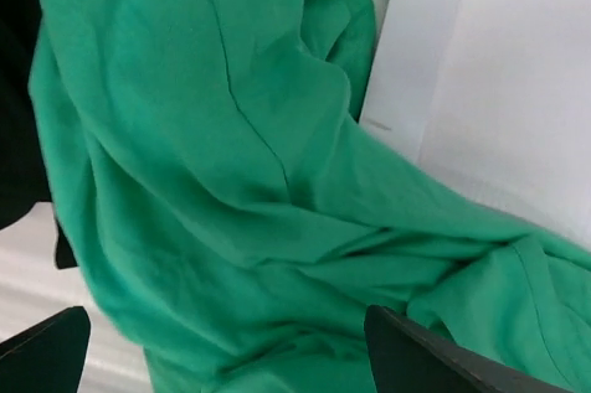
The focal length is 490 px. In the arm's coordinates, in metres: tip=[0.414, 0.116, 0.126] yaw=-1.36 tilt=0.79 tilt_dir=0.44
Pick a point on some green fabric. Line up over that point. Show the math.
Green fabric: pixel (240, 222)
Going straight down, the gripper lands at: (260, 286)
Error right in the picture ≈ -0.001 m
Error up in the picture ≈ 0.029 m
Picture right, in the arm's axes = (cos(yaw), sin(yaw)) = (cos(-1.36), sin(-1.36)) = (0.209, -0.978)
Picture up, in the arm's axes = (-sin(yaw), cos(yaw)) = (0.978, 0.209)
Move = error right · picture right + error up · picture up = -0.001 · (0.209, -0.978) + 0.029 · (0.978, 0.209) = (0.028, 0.007) m
Target = tip + move = (0.414, 0.116) + (0.028, 0.007) = (0.442, 0.123) m
Length of the move = √(0.028² + 0.007²) = 0.029 m
Already lined up (within 0.02 m)? 0.029 ≥ 0.02, so no
